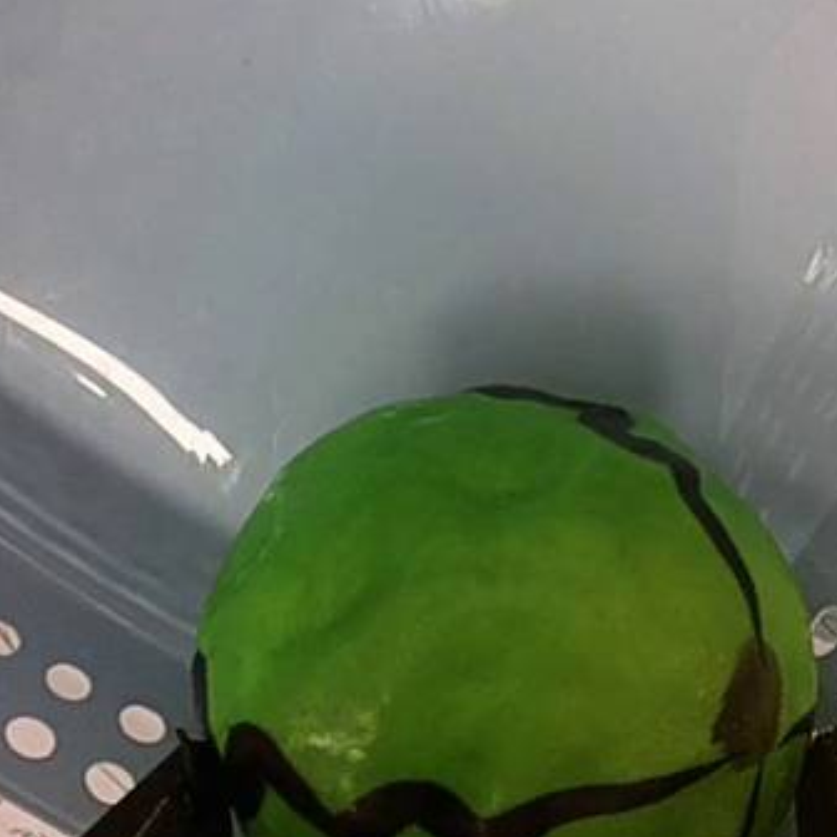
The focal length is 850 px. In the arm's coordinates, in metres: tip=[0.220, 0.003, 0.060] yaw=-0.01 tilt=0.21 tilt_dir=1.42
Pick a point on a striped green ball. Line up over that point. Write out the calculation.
Striped green ball: at (496, 653)
Going straight down, the gripper lands at: (510, 781)
Error right in the image ≈ -0.001 m
Error up in the image ≈ 0.029 m
Image right, in the arm's axes = (cos(yaw), sin(yaw)) = (cos(-0.01), sin(-0.01)) = (1.000, -0.010)
Image up, in the arm's axes = (-sin(yaw), cos(yaw)) = (0.010, 1.000)
Move = error right * image right + error up * image up = -0.001 * (1.000, -0.010) + 0.029 * (0.010, 1.000) = (-0.001, 0.029) m
Target = tip + move = (0.220, 0.003) + (-0.001, 0.029) = (0.219, 0.032) m
Distance to move = sqrt((-0.001)^2 + 0.029^2) = 0.029 m
Lined up before moving (within 0.02 m)? 0.029 >= 0.02, so no
